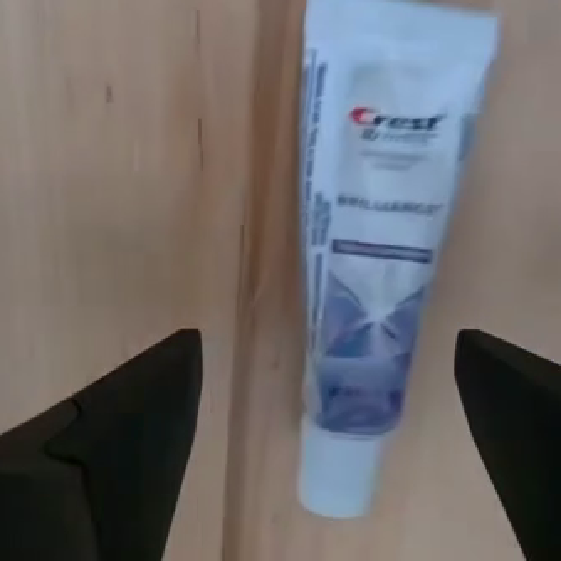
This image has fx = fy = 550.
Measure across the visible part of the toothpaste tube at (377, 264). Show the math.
Actual size ≈ 11.0 cm
Endpoints: (352, 517), (404, 0)
Size in pixels = √((404 − 352)² + (517 − 0)²) = 520 px
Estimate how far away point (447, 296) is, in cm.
12.0
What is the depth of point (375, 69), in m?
0.099
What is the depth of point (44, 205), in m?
0.106
